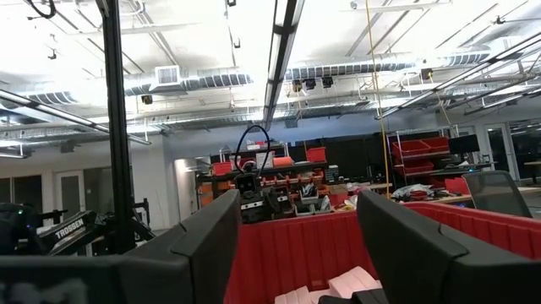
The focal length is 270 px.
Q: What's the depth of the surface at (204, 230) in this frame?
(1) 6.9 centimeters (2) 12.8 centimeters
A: (1) 6.9 centimeters
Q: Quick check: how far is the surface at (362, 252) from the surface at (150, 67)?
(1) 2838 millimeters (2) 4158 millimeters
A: (2) 4158 millimeters
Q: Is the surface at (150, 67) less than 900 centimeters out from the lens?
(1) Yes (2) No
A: (1) Yes
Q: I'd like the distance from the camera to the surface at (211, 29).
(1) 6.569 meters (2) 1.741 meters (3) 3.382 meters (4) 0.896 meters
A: (3) 3.382 meters
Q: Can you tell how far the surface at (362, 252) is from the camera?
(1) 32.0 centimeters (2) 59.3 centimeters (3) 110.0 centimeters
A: (2) 59.3 centimeters
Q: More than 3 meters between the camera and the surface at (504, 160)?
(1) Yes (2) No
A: (1) Yes
